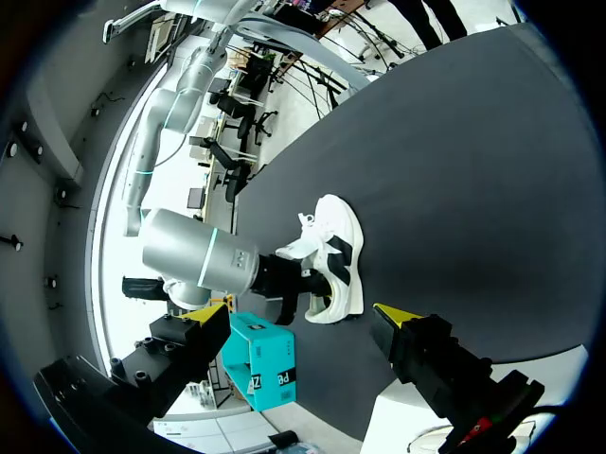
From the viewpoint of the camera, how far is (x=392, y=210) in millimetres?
371

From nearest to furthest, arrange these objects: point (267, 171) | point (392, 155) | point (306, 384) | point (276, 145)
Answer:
point (392, 155), point (306, 384), point (267, 171), point (276, 145)

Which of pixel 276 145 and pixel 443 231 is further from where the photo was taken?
pixel 276 145

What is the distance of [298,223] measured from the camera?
62.8 cm

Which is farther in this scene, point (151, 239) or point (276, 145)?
point (276, 145)

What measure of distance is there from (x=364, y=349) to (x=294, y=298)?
0.221 meters

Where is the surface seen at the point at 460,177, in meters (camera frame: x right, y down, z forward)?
(0.275, -0.094, 0.254)

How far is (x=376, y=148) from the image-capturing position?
41.0cm

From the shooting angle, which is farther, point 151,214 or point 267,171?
point 267,171

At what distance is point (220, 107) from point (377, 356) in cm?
359.3

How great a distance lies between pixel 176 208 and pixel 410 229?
11.119ft

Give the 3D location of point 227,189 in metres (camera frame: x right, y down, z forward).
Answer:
(-0.988, -0.568, 2.522)

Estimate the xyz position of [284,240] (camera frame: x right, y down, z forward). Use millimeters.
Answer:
(-58, 30, 688)

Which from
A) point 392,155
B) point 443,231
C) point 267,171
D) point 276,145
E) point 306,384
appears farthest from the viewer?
point 276,145

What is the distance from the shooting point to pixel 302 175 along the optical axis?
0.643m

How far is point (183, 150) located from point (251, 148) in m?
1.319

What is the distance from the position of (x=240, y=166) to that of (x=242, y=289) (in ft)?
8.016

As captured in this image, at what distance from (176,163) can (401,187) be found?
3658 millimetres

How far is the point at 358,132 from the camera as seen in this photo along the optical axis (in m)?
0.458

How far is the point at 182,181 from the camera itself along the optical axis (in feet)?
9.595

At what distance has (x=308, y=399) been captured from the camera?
0.482m

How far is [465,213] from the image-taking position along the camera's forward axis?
24.7cm

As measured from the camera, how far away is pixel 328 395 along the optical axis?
424 millimetres
